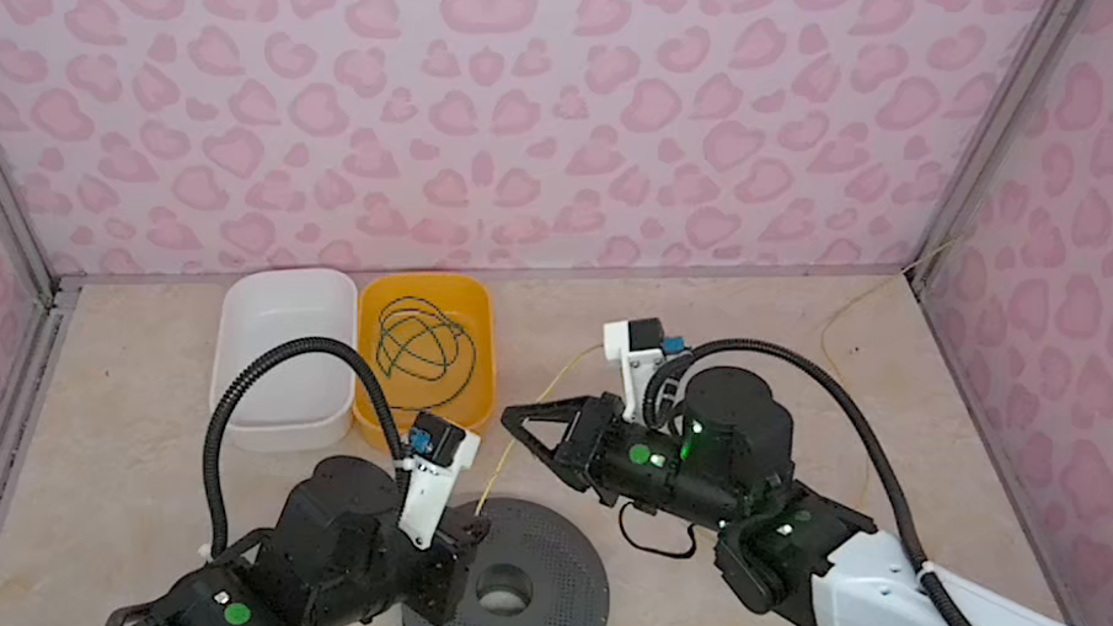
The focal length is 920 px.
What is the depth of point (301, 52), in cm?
102.1
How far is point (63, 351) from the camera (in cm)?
117.2
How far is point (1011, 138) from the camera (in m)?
1.07
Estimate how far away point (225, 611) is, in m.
0.56
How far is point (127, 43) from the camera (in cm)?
100.6
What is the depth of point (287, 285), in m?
1.14
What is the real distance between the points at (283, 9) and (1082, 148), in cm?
86.0
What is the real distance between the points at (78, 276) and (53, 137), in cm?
22.7
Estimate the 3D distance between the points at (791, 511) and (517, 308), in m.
0.62
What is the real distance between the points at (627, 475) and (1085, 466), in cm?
62.3
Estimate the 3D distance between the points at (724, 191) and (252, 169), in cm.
59.6
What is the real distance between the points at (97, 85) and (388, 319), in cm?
42.9
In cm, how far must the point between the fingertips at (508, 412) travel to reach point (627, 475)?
12.4
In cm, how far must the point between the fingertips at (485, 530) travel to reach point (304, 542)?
23.2
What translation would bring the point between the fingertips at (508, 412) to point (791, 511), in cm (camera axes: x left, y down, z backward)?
-18.2, 5.8, 14.2
